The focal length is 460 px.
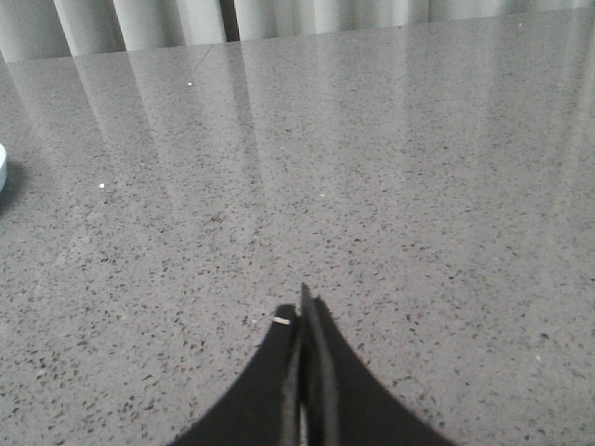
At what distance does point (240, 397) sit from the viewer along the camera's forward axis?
0.07 meters

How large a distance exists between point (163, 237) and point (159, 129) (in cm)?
17.6

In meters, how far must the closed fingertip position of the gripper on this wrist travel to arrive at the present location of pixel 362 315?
0.08

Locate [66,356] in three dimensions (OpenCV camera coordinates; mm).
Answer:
(-95, 60, 192)

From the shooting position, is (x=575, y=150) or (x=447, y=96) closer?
(x=575, y=150)

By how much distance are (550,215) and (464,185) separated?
5.0cm

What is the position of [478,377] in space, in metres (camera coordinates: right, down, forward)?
(0.066, 0.059, 0.165)

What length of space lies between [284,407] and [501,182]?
244 mm

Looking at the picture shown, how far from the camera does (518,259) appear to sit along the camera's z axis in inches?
8.48

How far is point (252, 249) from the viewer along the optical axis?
24.2 centimetres

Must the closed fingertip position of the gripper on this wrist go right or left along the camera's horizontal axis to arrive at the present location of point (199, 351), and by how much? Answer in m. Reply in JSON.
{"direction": "left", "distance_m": 0.042}

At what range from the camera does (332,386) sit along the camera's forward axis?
0.08 m

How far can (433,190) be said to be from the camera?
0.28 metres

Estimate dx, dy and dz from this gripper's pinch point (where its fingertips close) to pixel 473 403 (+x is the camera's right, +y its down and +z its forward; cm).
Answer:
(5.8, 3.3, 4.0)

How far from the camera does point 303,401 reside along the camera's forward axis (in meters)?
0.09

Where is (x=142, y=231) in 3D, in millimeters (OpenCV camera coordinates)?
(-88, 11, 266)

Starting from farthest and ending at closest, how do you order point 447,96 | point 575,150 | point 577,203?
point 447,96 → point 575,150 → point 577,203

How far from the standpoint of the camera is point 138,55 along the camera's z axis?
0.67m

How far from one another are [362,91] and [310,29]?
29.2 cm

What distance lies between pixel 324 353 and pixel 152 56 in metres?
0.65

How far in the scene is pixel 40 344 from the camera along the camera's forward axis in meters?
0.20

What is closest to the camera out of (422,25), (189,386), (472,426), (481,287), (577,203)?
(472,426)

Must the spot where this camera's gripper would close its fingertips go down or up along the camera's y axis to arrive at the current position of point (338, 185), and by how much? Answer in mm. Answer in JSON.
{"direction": "up", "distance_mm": 49}

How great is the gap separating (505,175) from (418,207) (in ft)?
0.21

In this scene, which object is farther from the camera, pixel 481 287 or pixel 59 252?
pixel 59 252

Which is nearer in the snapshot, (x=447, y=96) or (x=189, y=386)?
(x=189, y=386)

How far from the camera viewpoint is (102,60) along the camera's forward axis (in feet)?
2.17
